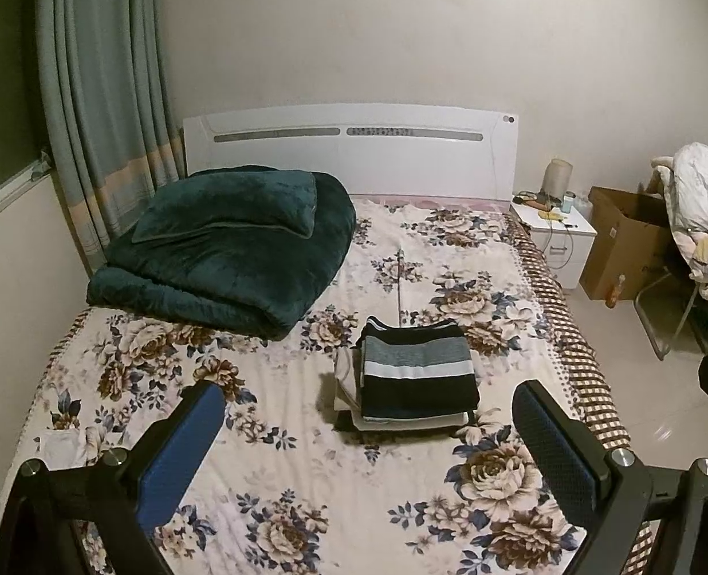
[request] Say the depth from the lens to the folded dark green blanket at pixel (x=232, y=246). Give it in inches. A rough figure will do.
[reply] 39 inches
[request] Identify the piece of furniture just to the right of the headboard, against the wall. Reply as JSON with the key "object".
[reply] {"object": "nightstand"}
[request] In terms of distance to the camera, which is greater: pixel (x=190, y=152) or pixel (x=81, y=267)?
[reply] Pixel (x=190, y=152)
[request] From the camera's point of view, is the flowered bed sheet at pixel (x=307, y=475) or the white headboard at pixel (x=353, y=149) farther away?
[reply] The white headboard
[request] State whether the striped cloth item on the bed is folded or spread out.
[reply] Folded
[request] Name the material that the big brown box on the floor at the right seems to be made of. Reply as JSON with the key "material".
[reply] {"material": "cardboard"}
